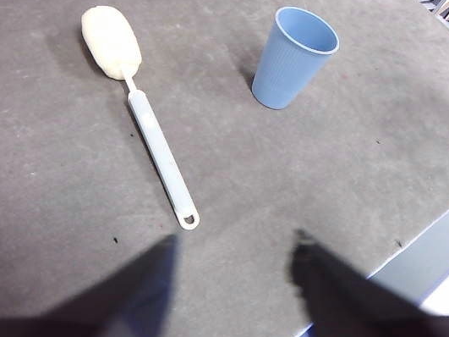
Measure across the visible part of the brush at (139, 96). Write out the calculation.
Actual size ≈ 25.5 cm
Opposite edges: (95, 8), (199, 217)
Size in pixels = √((199 - 95)² + (217 - 8)²) = 233 px
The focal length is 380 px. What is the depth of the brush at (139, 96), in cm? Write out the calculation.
Depth = focal length × actual size / size in pixels = 380 × 25.5 / 233 = 41.6 cm
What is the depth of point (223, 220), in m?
0.386
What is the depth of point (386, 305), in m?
0.083
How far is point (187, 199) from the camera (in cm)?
37.1
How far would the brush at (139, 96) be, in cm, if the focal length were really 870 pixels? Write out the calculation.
Depth = focal length × actual size / size in pixels = 870 × 25.5 / 233 = 95.2 cm
